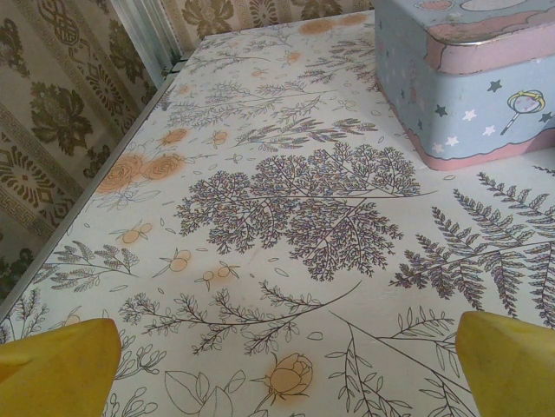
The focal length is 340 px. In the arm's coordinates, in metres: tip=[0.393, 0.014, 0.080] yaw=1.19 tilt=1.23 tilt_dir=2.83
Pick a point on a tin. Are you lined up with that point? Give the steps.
Tin: pixel (468, 78)
Going straight down, the gripper lands at: (317, 398)
Offset right in the image ≈ 0.089 m
Offset up in the image ≈ 0.111 m
Image right, in the arm's axes = (cos(yaw), sin(yaw)) = (cos(1.19), sin(1.19)) = (0.372, 0.928)
Image up, in the arm's axes = (-sin(yaw), cos(yaw)) = (-0.928, 0.372)
Move = offset right × image right + offset up × image up = 0.089 × (0.372, 0.928) + 0.111 × (-0.928, 0.372) = (-0.070, 0.124) m
Goal = tip + move = (0.393, 0.014) + (-0.070, 0.124) = (0.323, 0.138) m
Distance to move = √((-0.070)² + 0.124²) = 0.142 m
Lined up (within 0.02 m)? 0.142 ≥ 0.02, so no
